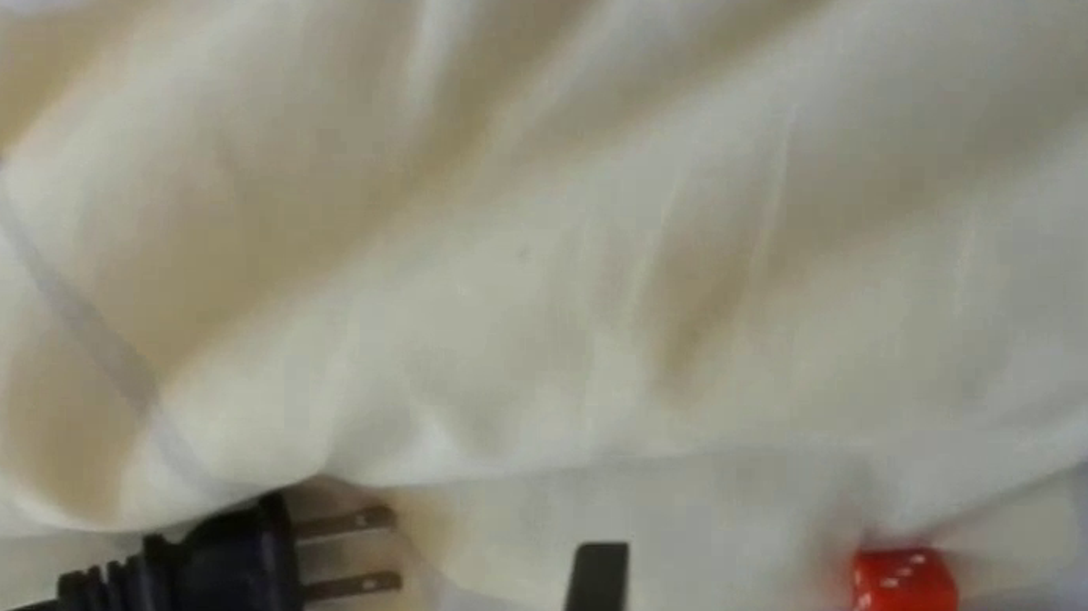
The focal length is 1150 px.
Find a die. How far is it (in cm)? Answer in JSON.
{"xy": [901, 583], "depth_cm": 19.4}
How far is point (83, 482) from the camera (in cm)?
16.9
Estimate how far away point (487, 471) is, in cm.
17.5
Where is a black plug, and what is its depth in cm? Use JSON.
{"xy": [217, 583], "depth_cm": 18.5}
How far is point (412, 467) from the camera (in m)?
0.173
